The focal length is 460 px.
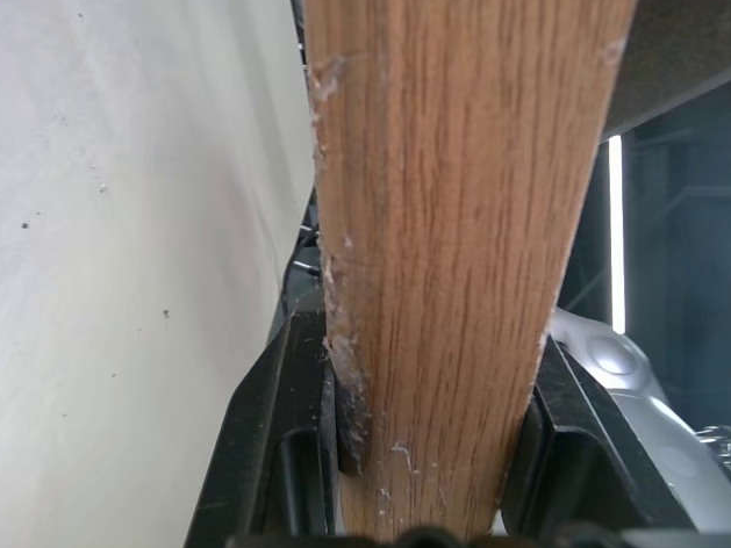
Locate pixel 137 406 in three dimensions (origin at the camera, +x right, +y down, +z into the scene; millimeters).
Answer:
(-95, 56, 190)

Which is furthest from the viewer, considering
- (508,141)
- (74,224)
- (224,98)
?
(224,98)

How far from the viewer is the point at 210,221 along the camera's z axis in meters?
0.271

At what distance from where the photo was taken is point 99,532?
0.525 ft

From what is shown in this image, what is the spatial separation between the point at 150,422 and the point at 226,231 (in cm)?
13.0

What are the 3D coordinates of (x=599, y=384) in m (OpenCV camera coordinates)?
(0.034, 0.016, 0.065)

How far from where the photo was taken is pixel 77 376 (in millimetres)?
159

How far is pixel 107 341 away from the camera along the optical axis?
0.176 meters

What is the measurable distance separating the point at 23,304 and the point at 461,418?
0.143 metres

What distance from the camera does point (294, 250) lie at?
0.430m

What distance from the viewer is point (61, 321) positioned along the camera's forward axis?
0.154 meters

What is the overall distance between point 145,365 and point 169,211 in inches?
3.02

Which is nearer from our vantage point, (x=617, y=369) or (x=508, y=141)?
(x=508, y=141)

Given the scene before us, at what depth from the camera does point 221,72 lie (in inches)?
12.04

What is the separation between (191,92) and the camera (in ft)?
0.854

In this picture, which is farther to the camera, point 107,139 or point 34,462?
point 107,139

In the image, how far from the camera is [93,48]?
18.1 centimetres

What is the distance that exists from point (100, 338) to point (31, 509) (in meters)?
0.059

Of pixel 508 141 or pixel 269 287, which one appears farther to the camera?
pixel 269 287

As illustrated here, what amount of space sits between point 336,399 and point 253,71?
0.370m

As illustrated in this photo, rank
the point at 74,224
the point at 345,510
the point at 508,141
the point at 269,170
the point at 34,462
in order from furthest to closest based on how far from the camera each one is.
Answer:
the point at 269,170
the point at 74,224
the point at 34,462
the point at 345,510
the point at 508,141

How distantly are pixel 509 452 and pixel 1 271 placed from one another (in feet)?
0.488

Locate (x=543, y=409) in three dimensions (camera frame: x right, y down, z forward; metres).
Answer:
(0.024, 0.018, 0.062)
